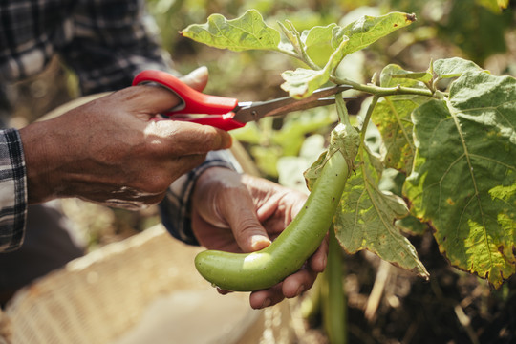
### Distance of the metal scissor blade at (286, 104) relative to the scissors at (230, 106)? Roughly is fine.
5 centimetres

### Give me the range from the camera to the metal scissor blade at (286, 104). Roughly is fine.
Somewhere near 57 centimetres.

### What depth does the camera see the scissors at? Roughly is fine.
Around 59 centimetres.

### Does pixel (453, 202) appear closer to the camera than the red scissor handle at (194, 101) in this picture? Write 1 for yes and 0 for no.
1

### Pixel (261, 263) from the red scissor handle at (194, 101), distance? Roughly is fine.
Roughly 17 centimetres.

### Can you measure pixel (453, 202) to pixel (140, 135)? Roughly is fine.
That's roughly 26 centimetres.

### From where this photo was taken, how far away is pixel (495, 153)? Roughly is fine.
It's about 50 centimetres away.

